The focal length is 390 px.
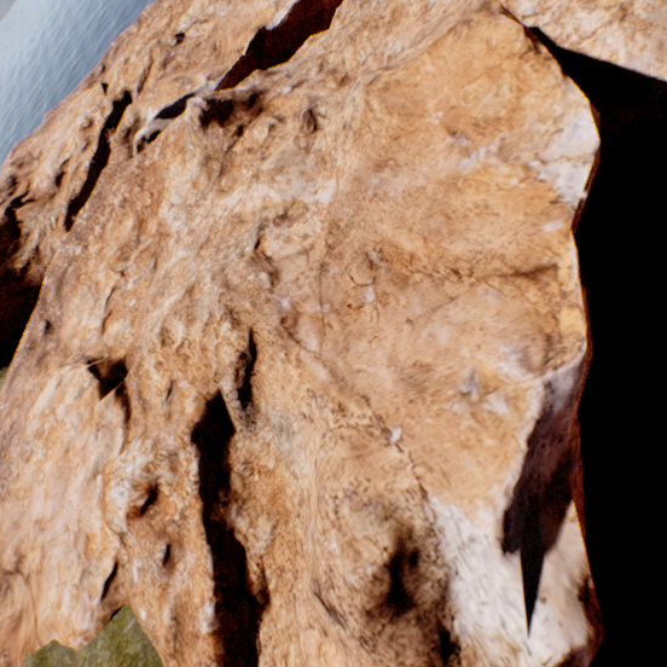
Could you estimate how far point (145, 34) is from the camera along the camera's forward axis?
2227 inches

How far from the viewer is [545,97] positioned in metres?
14.2

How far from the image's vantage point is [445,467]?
10.2 m

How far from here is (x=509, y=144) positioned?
14483 millimetres

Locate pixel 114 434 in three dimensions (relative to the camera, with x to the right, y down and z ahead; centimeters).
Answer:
(-1089, 502, 1902)

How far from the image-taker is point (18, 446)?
73.6 ft

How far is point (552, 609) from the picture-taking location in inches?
324

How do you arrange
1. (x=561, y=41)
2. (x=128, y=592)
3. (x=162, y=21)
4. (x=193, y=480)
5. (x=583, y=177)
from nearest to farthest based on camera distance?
1. (x=583, y=177)
2. (x=193, y=480)
3. (x=128, y=592)
4. (x=561, y=41)
5. (x=162, y=21)

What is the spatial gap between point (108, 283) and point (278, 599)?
23.1 m

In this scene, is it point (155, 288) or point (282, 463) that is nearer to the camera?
point (282, 463)

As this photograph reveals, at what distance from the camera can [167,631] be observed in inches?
550

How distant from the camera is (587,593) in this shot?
8.46 metres

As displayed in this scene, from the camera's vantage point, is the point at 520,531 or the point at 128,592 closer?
the point at 520,531

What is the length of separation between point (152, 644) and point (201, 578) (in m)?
3.73

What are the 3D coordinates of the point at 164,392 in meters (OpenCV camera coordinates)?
(-7.34, 2.56, 16.74)

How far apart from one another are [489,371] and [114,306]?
24338 mm

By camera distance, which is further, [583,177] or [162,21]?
[162,21]

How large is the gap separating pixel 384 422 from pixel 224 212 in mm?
17166

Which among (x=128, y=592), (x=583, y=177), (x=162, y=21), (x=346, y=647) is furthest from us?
(x=162, y=21)

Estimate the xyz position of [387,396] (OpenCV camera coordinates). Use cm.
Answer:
(164, 194, 1177)

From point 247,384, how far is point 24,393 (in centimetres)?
1904

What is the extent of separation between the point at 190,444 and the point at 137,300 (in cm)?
1357

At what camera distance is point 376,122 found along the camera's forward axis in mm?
17314
